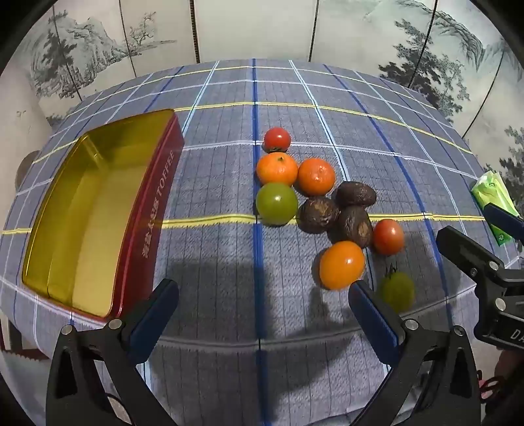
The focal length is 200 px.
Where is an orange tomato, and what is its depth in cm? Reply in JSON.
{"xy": [275, 166], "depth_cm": 17.9}
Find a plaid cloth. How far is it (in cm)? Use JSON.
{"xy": [253, 345], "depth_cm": 13.2}
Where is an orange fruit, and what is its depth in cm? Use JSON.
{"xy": [343, 263], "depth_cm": 13.6}
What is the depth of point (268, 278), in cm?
15.9
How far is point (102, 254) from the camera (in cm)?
15.9
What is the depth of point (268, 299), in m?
0.15
